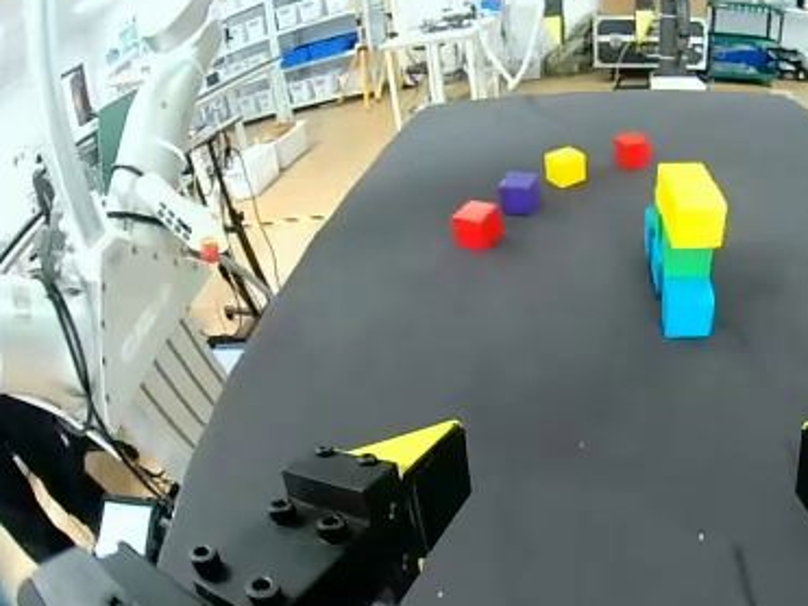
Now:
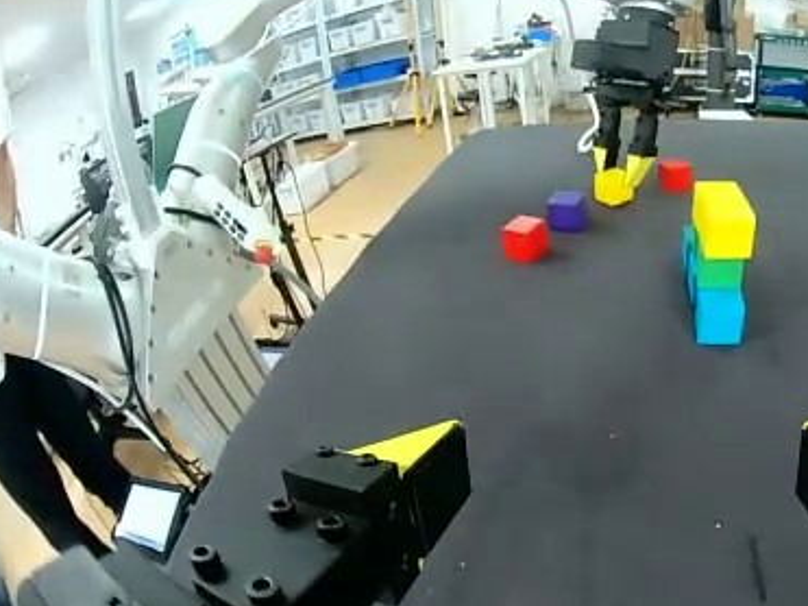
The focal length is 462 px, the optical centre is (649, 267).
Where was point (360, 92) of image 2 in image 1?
[308, 69]
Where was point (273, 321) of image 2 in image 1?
[228, 313]
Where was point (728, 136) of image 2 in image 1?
[685, 109]
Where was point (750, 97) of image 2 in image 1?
[702, 63]
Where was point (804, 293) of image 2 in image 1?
[774, 276]
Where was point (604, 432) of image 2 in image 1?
[576, 439]
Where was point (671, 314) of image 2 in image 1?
[637, 305]
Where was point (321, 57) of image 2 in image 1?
[268, 36]
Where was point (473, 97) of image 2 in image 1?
[422, 69]
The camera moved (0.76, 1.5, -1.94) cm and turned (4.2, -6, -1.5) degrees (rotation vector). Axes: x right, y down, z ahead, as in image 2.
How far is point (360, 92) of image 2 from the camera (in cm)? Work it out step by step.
Match in image 1: (308, 69)
Lens distortion: too large to triangulate
Estimated depth ≈ 388.1 cm
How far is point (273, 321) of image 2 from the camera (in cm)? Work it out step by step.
Match in image 1: (228, 313)
Lens distortion: too large to triangulate
Estimated depth ≈ 143.0 cm
